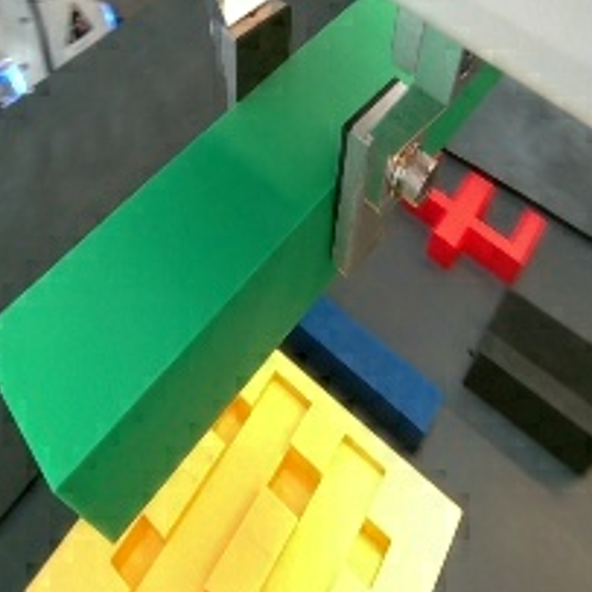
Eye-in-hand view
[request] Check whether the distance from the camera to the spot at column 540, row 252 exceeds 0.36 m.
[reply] Yes.
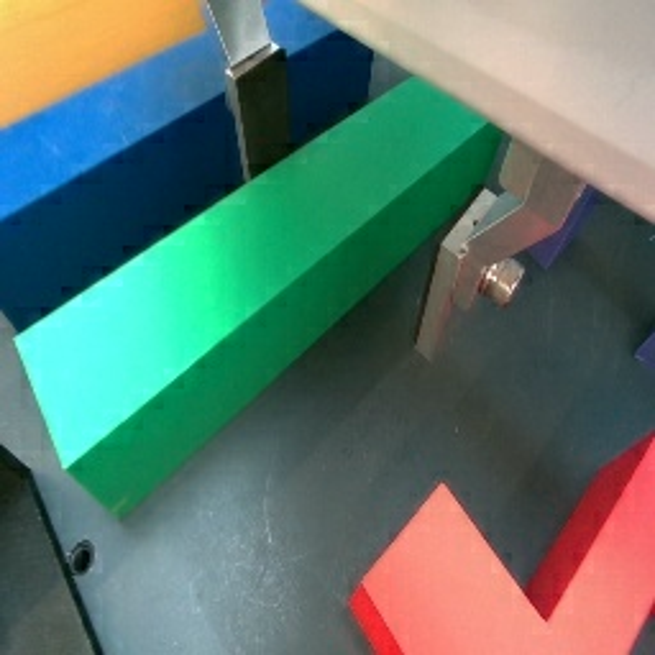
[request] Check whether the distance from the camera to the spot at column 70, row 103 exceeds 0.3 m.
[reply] No.
